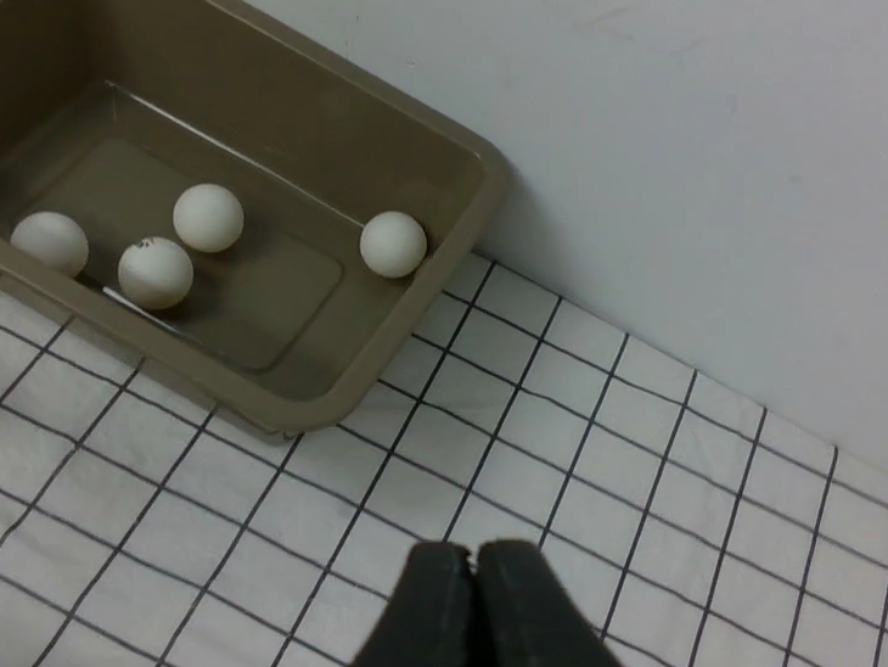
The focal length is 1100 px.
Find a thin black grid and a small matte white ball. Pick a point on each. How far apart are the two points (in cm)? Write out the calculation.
Thin black grid: pixel (540, 334), depth: about 68.0 cm
Small matte white ball: pixel (156, 264), depth: about 59.9 cm
Offset across the image: about 22.0 cm
Depth offset = 68.0 - 59.9 = 8.1 cm
Distance = sqrt(offset across the image^2 + depth offset^2) = sqrt(22.0^2 + 8.1^2) = 23.4 cm
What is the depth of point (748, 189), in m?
0.58
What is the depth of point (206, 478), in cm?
57.8
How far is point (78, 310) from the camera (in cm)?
51.7
